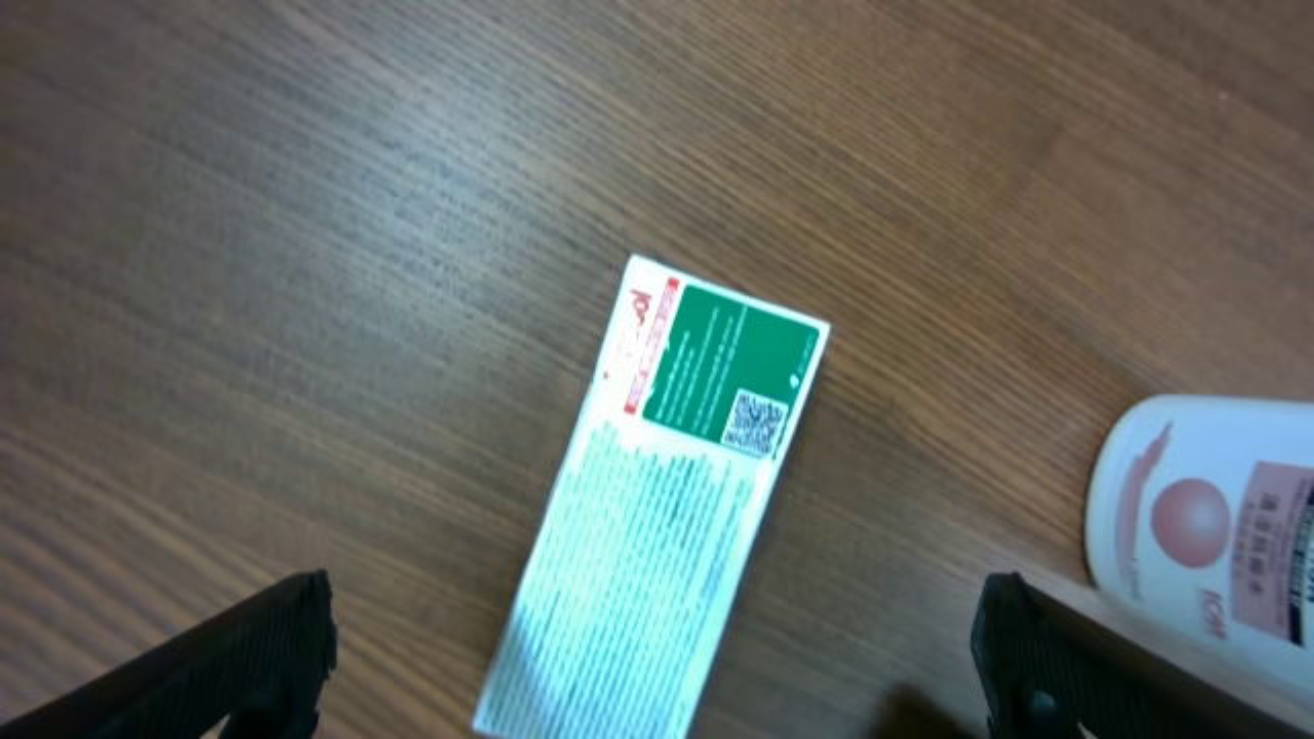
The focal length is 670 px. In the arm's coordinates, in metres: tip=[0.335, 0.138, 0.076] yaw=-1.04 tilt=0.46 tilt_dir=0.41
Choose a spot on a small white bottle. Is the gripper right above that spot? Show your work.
Small white bottle: pixel (1202, 483)
Spot straight below the gripper: (637, 510)
Offset right in the image ≈ 0.133 m
Offset up in the image ≈ 0.009 m
Image right, in the arm's axes = (cos(yaw), sin(yaw)) = (cos(-1.04), sin(-1.04)) = (0.506, -0.862)
Image up, in the arm's axes = (-sin(yaw), cos(yaw)) = (0.862, 0.506)
Move = offset right × image right + offset up × image up = 0.133 × (0.506, -0.862) + 0.009 × (0.862, 0.506) = (0.075, -0.110) m
Goal = tip + move = (0.335, 0.138) + (0.075, -0.110) = (0.410, 0.028) m
Length of the move = √(0.075² + (-0.110)²) = 0.133 m
Lined up (within 0.02 m)? 0.133 ≥ 0.02, so no
